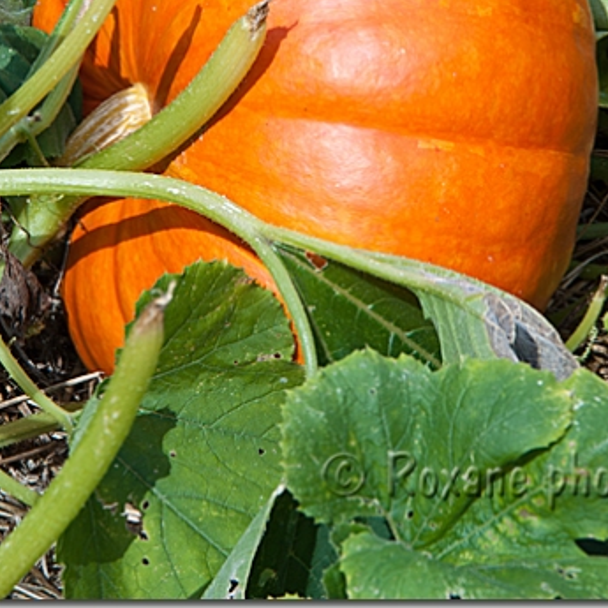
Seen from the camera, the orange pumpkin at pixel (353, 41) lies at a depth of 40.9 inches.
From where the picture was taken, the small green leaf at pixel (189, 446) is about 40.3 inches away.
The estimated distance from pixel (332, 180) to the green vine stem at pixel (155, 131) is 4.1 inches.
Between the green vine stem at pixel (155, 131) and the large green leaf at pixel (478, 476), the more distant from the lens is the green vine stem.
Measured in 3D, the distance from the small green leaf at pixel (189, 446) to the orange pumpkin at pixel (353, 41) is 9.6 inches.
